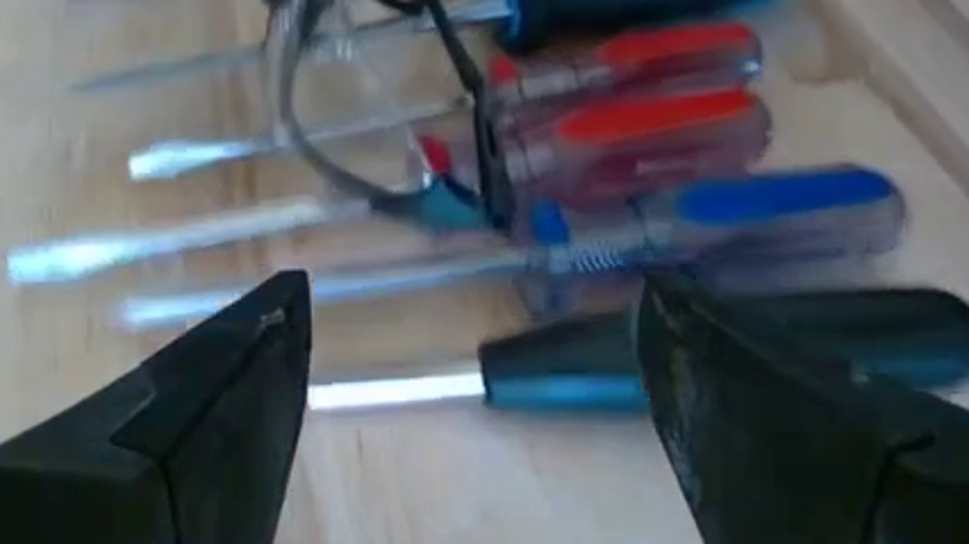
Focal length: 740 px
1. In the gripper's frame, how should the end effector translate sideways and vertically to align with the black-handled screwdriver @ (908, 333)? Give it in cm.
Shift 10.6 centimetres to the right and 3.5 centimetres down.
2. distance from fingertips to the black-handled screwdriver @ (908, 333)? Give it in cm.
About 12.1 centimetres straight-line.
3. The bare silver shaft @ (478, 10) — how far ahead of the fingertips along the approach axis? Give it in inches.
5.8 inches from the fingertips.
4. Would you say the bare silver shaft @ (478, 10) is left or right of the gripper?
Right!
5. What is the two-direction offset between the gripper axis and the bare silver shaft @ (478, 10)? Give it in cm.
Aligning the claw with the bare silver shaft @ (478, 10) in the end effector's frame takes 1.5 centimetres to the right and 2.4 centimetres up.
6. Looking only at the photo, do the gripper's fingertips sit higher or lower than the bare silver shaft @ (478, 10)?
The gripper's fingertips are lower in the photo.
